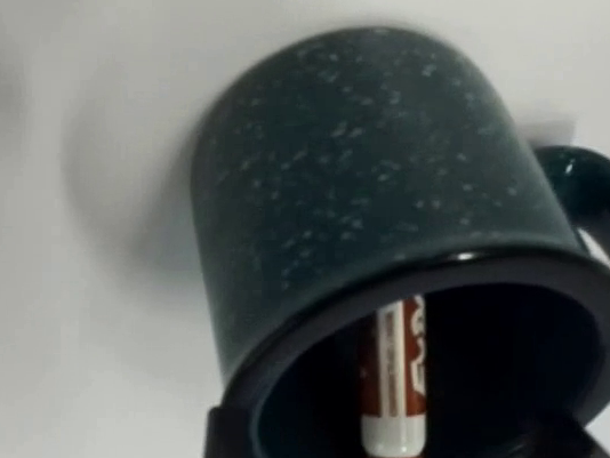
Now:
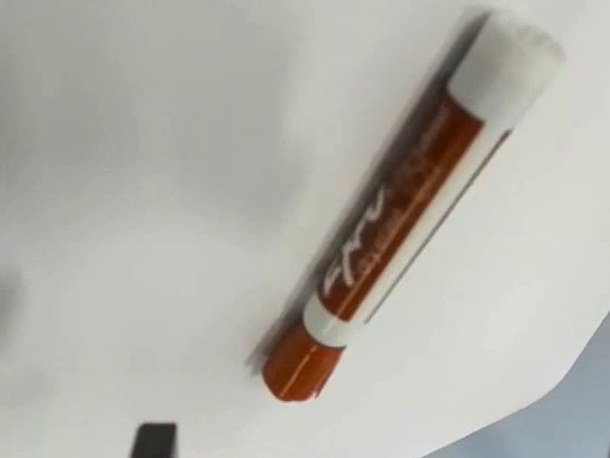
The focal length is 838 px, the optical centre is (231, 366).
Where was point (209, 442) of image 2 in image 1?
hidden
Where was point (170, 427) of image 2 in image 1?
moved
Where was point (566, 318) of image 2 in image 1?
out of view
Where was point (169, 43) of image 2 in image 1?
out of view
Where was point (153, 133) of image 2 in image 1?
out of view
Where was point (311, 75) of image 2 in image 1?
out of view
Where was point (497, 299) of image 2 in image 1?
out of view
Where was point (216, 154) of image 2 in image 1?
out of view
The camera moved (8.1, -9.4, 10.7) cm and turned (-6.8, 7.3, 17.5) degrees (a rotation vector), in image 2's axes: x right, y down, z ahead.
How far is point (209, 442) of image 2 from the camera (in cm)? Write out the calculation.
Match in image 1: hidden, so can't triangulate
Estimated depth: about 27.3 cm
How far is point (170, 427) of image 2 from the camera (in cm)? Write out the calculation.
Match in image 1: it moved, so can't triangulate
Estimated depth: about 15.1 cm
